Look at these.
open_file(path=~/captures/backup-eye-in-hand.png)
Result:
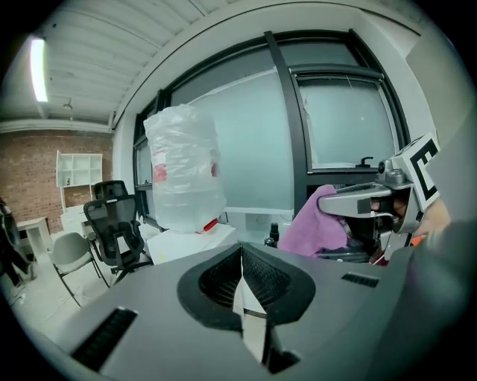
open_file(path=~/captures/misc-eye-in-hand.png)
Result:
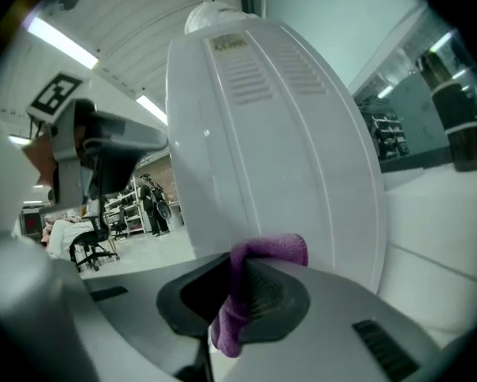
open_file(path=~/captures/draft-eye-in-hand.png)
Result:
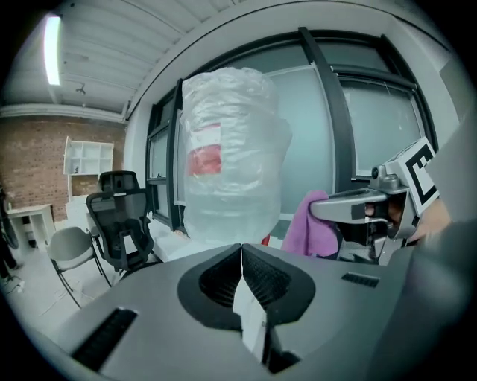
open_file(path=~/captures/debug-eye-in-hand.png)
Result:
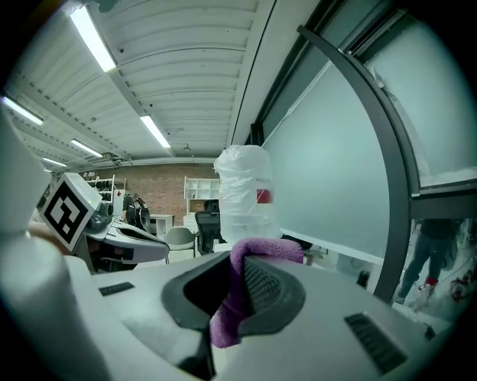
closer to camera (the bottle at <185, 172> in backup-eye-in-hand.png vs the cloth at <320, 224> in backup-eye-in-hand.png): The cloth
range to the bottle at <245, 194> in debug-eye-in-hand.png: 408 millimetres
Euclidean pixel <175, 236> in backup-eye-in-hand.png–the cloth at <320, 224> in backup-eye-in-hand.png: 450 millimetres
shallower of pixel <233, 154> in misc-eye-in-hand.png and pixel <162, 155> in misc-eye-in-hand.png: Pixel <233, 154> in misc-eye-in-hand.png
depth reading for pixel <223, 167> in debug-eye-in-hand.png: 464 millimetres
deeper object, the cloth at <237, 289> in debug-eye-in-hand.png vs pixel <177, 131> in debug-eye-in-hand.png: Pixel <177, 131> in debug-eye-in-hand.png
